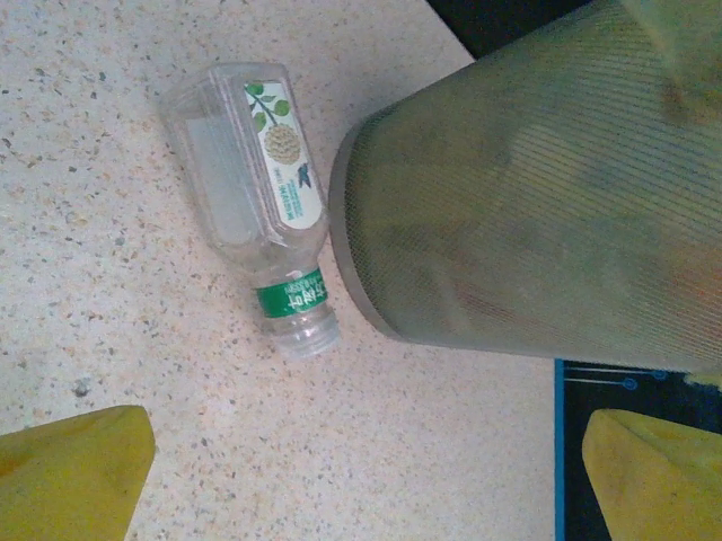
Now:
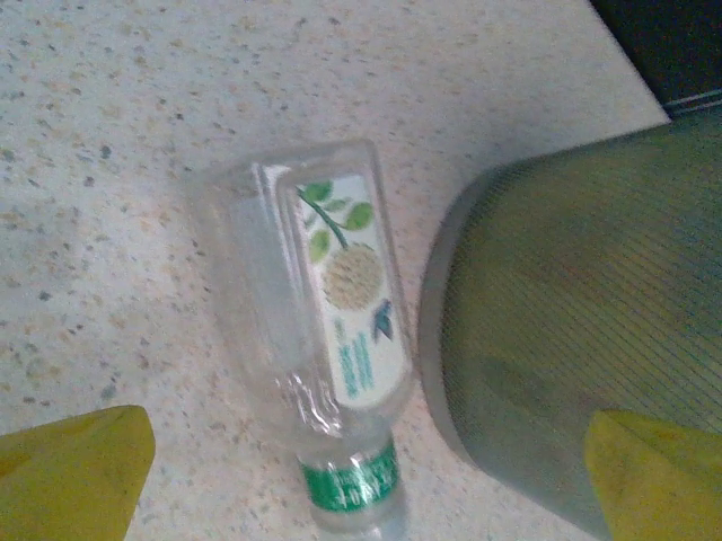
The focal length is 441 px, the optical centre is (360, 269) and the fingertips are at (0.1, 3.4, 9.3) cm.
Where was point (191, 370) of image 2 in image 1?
[174, 233]
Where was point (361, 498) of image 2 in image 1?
[303, 301]
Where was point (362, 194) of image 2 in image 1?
[282, 95]
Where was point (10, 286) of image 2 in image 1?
[48, 160]
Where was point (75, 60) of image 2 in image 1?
[76, 13]
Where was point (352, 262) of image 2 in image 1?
[281, 134]
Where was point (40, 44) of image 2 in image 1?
[53, 1]
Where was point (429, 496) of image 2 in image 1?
[354, 352]
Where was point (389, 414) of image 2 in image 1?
[315, 240]
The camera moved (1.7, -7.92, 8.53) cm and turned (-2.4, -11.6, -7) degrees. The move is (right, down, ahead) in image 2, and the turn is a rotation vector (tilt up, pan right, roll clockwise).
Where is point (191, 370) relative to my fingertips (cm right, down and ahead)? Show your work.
In image 1: (174, 233)
Lens distortion: small
Corrected for the turn = (174, 233) rotated by (2.4, 11.6, 7) degrees = (278, 201)
Shift in y = 201 - 370 = -169 px
Pixels from centre = 201 - 269 = -68 px
Depth = (focal length × move down - pixels from centre × move ahead) / shift = (441 × (-7.92) - (-68) × 8.53) / (-169) = (-3492.72 - (-580.04)) / (-169) = -2912.68 / (-169) = 17.2 cm
Right of the camera = (x - centre x) × depth / focal length = (191 - 360) × 17.2 / 441 = -6.6 cm
Down from the camera = (y - centre y) × depth / focal length = (370 - 269) × 17.2 / 441 = 3.9 cm
Offset = (right, down, depth) - fingertips = (-6.6, 3.9, 17.2) - (0.1, 3.4, 9.3) = (-6.7, 0.5, 7.9) cm
Is that point where the fingertips would close? no
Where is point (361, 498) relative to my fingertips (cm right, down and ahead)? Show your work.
In image 1: (303, 301)
Lens distortion: small
Corrected for the turn = (303, 301) rotated by (2.4, 11.6, 7) degrees = (390, 281)
Shift in y = 281 - 498 = -217 px
Pixels from centre = 281 - 269 = 12 px
Depth = (focal length × move down - pixels from centre × move ahead) / shift = (441 × (-7.92) - 12 × 8.53) / (-217) = (-3492.72 - 102.36) / (-217) = -3595.08 / (-217) = 16.6 cm
Right of the camera = (x - centre x) × depth / focal length = (361 - 360) × 16.6 / 441 = 0.0 cm
Down from the camera = (y - centre y) × depth / focal length = (498 - 269) × 16.6 / 441 = 8.6 cm
Offset = (right, down, depth) - fingertips = (0.0, 8.6, 16.6) - (0.1, 3.4, 9.3) = (-0.1, 5.2, 7.3) cm
Is that point where the fingertips would close? no
